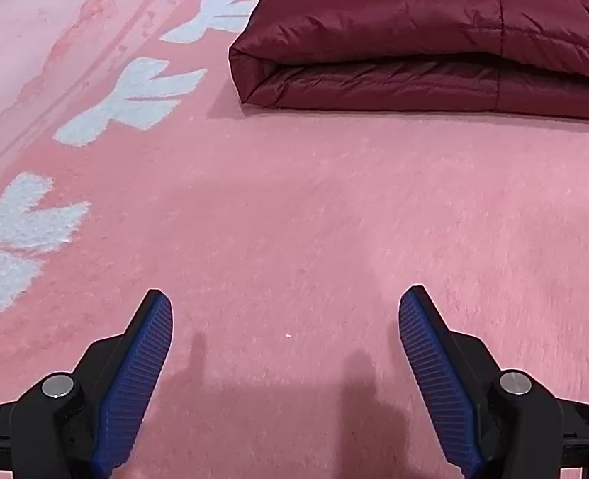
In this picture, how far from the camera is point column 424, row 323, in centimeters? 10.4 cm
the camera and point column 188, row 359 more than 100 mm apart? Yes
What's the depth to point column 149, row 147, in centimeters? 25.9 cm
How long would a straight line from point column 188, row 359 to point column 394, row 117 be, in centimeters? 16.8 cm
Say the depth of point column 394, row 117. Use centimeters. 23.6 cm
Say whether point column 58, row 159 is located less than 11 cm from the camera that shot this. No
